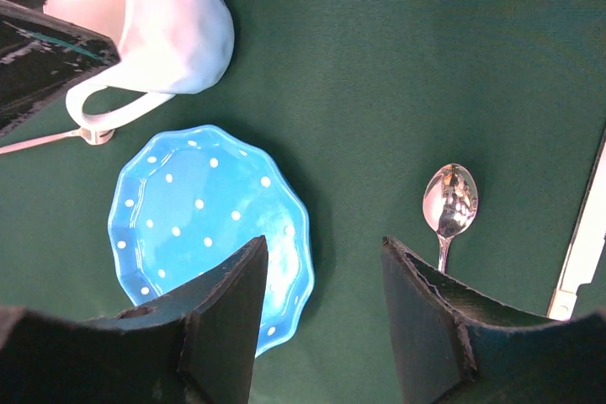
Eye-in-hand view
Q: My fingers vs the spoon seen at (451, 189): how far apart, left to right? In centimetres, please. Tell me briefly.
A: 8 centimeters to the right, more or less.
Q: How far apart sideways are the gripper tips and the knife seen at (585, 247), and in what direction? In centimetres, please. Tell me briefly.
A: Looks like 16 centimeters to the right.
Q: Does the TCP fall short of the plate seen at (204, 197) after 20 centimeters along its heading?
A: Nope
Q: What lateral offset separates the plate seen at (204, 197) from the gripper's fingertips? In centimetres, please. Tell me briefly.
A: From here, 10 centimeters to the left.
